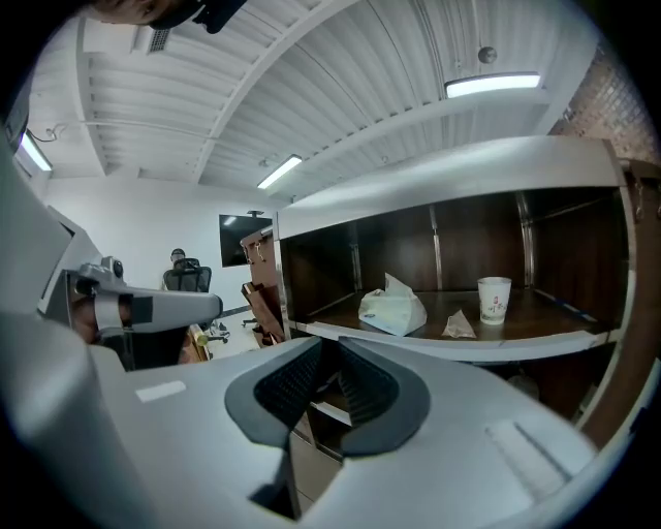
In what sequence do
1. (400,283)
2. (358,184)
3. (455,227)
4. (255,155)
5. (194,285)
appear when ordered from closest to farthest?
(358,184), (400,283), (455,227), (194,285), (255,155)

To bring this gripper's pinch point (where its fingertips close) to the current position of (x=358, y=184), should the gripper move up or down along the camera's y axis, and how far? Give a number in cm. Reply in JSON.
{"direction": "up", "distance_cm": 18.5}

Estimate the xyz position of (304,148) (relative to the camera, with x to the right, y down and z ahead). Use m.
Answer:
(-0.394, -1.946, 2.325)

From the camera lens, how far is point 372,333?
11.77 inches

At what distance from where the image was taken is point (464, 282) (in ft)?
1.518

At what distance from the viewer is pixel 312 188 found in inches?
154.33

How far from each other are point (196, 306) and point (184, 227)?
3.234 metres

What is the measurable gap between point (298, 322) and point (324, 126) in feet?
8.536

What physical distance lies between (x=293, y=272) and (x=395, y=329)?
0.291 meters

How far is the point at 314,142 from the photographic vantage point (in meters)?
2.193

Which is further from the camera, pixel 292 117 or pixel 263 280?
pixel 292 117

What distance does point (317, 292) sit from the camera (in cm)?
50.6

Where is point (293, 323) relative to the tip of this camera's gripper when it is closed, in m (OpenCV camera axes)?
(-0.084, 0.119, 0.300)

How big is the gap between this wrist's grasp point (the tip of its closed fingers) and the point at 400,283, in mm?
261

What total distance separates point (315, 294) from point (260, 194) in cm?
380.8

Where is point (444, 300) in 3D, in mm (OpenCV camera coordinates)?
(365, 120, 412)

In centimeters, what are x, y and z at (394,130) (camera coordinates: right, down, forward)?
(99.8, -195.2, 181.9)

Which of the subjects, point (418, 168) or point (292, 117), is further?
point (292, 117)

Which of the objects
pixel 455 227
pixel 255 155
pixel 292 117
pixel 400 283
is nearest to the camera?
pixel 400 283

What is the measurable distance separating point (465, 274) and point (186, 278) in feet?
6.946

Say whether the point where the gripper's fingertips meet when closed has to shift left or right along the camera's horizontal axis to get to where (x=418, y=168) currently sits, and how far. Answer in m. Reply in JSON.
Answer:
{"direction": "right", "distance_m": 0.140}

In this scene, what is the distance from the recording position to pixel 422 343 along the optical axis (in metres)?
0.227

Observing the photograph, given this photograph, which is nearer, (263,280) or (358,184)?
(358,184)

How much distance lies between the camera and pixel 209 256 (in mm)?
2502

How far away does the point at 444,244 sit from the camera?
0.499 metres

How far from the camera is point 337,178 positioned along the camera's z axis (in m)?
3.521

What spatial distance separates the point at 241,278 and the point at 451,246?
3.365m
